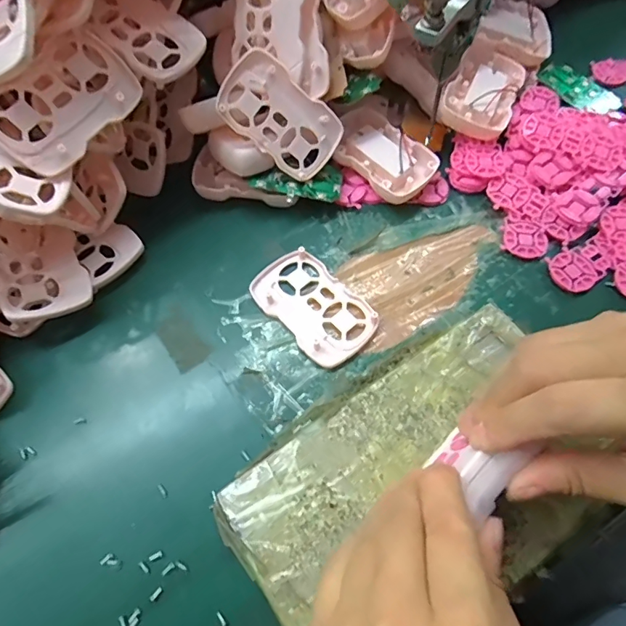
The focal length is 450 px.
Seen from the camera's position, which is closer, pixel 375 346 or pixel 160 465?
pixel 160 465

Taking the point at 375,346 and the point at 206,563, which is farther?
the point at 375,346

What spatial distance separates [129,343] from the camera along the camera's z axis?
305 mm

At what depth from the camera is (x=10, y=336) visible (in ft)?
1.009

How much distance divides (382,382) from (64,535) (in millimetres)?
199

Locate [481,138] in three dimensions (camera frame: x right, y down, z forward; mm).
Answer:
(135, -140, 360)

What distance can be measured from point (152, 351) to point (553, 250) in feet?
0.974

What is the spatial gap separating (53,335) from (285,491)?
0.196 meters

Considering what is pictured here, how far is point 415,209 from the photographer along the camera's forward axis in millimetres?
356

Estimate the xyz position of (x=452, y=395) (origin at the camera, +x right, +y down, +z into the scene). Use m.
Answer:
(0.081, 0.048, 0.260)

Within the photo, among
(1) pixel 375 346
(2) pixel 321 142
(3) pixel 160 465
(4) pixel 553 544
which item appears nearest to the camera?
(4) pixel 553 544

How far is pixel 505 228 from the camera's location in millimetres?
343

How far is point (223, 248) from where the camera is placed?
1.122 ft

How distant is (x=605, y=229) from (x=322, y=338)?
0.748 feet

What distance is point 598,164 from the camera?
347 millimetres

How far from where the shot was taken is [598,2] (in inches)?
18.53

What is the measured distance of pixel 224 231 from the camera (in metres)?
0.348

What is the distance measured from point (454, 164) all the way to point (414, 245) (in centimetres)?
8.1

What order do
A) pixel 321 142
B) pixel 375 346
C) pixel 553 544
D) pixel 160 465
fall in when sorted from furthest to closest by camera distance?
1. pixel 321 142
2. pixel 375 346
3. pixel 160 465
4. pixel 553 544

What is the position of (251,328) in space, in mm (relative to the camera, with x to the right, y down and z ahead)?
(-42, 11, 309)

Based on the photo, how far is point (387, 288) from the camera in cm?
32.3

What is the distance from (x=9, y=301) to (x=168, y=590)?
20.4cm

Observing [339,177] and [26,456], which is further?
[339,177]
